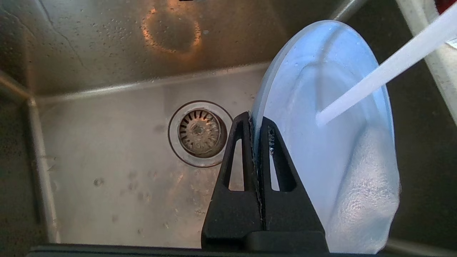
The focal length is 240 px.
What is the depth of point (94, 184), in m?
0.340
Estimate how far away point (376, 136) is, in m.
0.216
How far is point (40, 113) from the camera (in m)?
0.345
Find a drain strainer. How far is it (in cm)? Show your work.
Pixel: (200, 122)
Edges: (190, 164), (206, 101)
Apparent size = √((206 - 190)² + (164 - 101)²) = 65 px
Physical size ≈ 11.4 cm
Depth = focal length · physical size / apparent size = 240 · 11.4 / 65 = 42.1 cm
